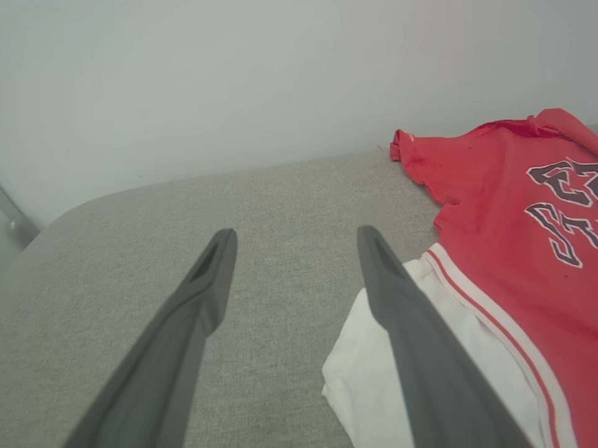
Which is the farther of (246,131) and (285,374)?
(246,131)

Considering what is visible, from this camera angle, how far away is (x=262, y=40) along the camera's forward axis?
474 millimetres

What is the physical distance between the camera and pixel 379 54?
19.59 inches

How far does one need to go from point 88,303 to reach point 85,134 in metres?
0.412

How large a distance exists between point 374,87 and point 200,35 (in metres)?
0.297

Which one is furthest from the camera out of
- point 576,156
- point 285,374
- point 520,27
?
point 520,27

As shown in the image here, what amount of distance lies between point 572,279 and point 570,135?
27.9 cm

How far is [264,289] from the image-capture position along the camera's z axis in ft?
0.805

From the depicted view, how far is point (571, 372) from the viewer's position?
16.4 cm

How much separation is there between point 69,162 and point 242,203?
438mm

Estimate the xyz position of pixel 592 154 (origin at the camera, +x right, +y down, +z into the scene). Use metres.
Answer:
(0.348, -0.082, 0.332)

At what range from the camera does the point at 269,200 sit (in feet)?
1.144

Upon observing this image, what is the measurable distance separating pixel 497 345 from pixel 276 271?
6.49 inches

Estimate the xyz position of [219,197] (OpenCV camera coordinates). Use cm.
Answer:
(-9.5, -3.2, 37.2)

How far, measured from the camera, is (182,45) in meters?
0.471

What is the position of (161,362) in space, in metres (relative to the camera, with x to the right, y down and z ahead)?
(-0.028, 0.029, 0.064)

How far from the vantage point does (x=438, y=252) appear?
0.238 metres

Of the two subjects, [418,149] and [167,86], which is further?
[167,86]

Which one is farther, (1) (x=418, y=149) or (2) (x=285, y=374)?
(1) (x=418, y=149)

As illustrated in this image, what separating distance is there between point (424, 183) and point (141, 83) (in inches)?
18.57

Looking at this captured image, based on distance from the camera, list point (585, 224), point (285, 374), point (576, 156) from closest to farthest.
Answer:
point (285, 374) < point (585, 224) < point (576, 156)

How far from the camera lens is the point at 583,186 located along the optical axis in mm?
286

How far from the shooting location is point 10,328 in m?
0.264
